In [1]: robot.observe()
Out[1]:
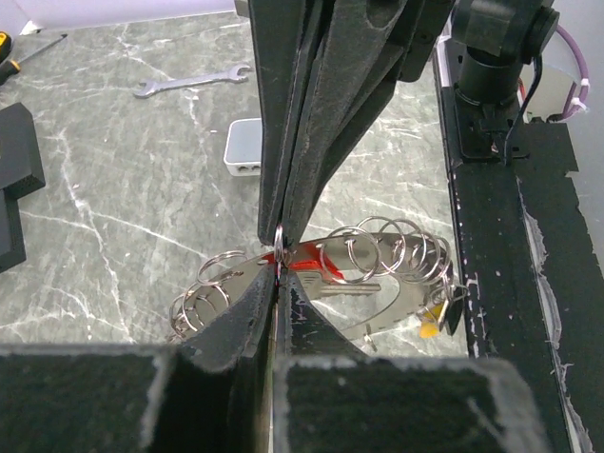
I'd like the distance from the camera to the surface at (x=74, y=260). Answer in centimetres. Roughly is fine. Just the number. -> 46
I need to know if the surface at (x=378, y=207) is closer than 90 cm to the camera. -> Yes
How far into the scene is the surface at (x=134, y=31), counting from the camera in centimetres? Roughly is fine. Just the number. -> 67
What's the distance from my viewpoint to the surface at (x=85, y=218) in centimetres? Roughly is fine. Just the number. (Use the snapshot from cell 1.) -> 49
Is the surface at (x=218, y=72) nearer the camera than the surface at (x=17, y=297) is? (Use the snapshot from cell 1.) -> No
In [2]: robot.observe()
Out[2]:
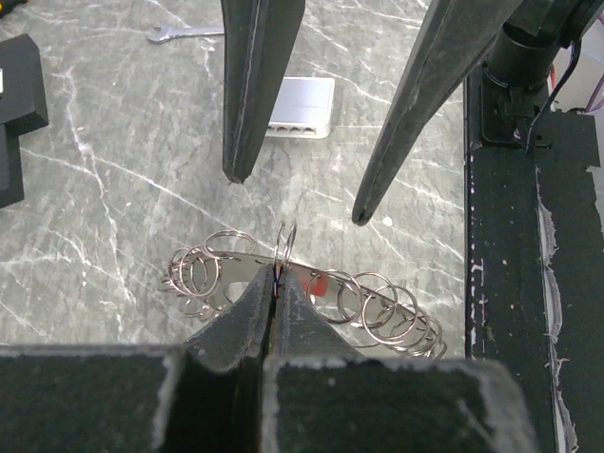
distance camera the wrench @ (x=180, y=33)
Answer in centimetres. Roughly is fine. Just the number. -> 56
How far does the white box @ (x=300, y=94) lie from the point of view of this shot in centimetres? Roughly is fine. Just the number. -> 45
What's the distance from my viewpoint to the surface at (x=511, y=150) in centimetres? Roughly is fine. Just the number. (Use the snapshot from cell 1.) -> 39
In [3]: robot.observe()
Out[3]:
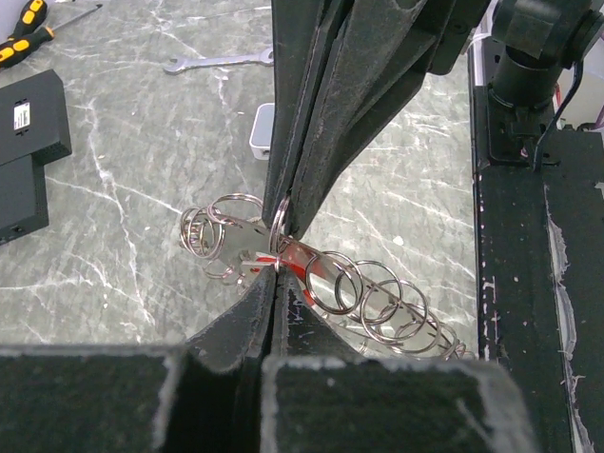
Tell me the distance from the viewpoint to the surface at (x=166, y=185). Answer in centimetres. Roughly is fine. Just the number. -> 49
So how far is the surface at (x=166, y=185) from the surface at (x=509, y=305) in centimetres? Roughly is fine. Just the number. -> 38
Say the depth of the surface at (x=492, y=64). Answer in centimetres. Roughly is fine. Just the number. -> 50
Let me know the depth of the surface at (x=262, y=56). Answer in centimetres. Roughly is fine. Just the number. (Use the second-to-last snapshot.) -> 10
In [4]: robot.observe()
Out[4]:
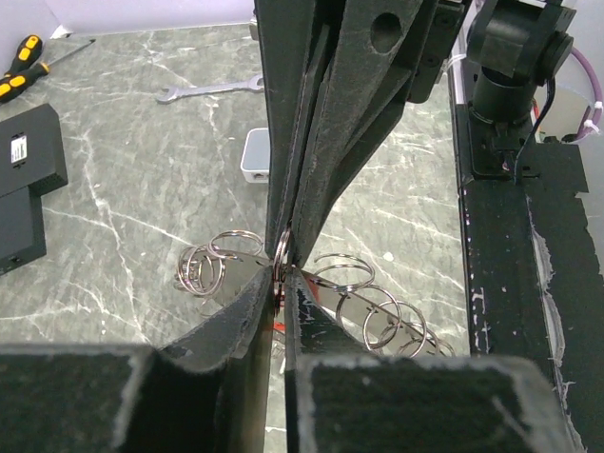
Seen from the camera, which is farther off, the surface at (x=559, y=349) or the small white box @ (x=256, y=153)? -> small white box @ (x=256, y=153)
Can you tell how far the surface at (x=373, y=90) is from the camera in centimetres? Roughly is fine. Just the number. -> 11
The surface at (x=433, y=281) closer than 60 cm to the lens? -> Yes
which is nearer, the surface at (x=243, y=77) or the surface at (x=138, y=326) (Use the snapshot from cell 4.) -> surface at (x=138, y=326)
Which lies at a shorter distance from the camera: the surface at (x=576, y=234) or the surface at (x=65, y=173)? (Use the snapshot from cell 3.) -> surface at (x=576, y=234)
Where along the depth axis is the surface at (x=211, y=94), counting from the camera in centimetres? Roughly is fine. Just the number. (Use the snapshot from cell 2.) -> 50
